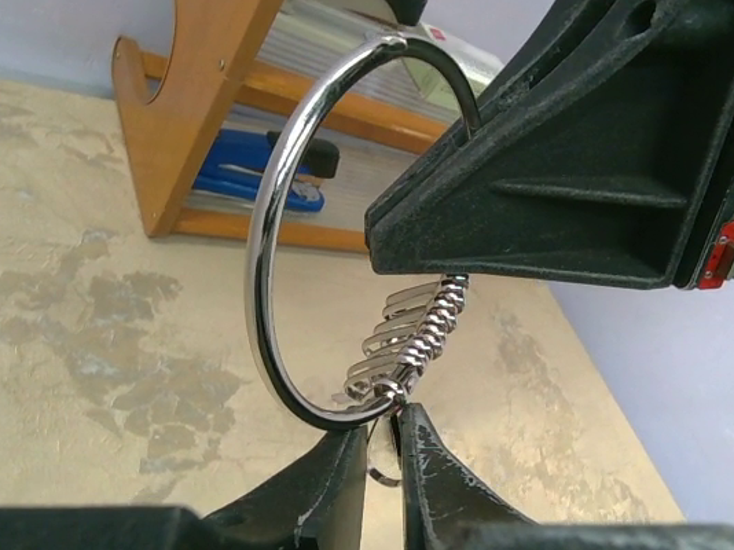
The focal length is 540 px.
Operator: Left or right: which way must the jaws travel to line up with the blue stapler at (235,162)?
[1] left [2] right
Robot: [1]
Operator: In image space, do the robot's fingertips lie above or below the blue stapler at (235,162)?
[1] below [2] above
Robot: [1]
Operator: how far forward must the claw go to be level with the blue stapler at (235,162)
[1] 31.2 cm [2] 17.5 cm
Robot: [1]
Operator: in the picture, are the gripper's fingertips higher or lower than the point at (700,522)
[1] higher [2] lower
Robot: [1]
